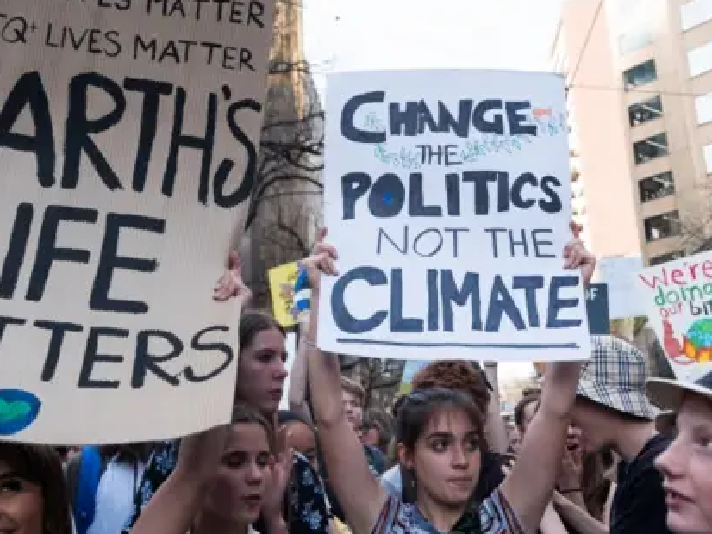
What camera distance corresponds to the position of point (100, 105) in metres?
2.27

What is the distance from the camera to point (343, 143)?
3342mm

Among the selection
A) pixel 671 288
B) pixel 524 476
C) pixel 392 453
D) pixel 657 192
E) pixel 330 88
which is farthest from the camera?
pixel 657 192

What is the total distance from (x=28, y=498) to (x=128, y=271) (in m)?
0.61

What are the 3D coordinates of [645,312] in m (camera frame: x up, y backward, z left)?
(-0.44, -8.08, -2.81)

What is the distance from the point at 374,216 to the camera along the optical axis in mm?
3243

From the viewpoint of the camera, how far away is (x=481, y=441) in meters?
2.94

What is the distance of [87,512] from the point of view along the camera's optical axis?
347cm

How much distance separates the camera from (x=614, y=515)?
276 cm

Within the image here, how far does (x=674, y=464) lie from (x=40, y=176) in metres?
1.73

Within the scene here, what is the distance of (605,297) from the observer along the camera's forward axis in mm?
8245

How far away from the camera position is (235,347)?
2.11 m

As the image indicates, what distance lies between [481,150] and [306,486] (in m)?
1.52

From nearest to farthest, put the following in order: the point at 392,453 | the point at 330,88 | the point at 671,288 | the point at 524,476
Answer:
the point at 524,476
the point at 330,88
the point at 392,453
the point at 671,288

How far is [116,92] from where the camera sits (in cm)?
229

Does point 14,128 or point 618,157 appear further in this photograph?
point 618,157

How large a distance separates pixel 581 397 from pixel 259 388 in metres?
1.24

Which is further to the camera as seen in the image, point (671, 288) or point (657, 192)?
point (657, 192)

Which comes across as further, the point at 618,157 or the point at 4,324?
the point at 618,157

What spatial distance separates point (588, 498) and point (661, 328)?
4.12 meters

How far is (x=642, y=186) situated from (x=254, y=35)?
2111 inches

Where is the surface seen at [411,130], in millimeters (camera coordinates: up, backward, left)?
(572, -3439, -230)

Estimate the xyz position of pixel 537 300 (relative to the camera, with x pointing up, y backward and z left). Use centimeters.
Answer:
(-13, -313, -68)
